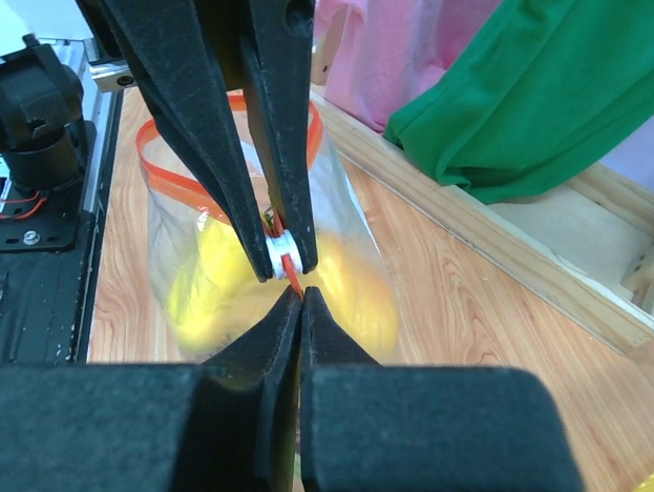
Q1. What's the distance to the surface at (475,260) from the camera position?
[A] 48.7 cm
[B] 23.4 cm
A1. A

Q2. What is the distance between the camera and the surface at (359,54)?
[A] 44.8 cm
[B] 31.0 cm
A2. A

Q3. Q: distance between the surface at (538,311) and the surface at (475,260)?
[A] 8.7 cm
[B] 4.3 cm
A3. A

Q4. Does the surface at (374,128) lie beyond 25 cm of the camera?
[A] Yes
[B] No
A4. A

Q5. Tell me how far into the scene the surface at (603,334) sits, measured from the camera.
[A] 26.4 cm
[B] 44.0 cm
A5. B

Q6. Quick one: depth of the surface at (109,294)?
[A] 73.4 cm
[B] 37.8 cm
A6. B

